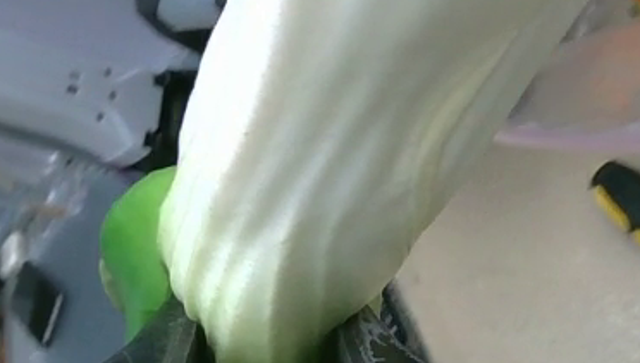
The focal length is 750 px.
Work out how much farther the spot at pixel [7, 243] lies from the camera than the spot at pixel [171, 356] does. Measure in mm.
1043 mm

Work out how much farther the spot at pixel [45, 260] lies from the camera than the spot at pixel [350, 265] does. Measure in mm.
911 mm

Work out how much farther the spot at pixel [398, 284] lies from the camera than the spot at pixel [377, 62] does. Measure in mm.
436 mm

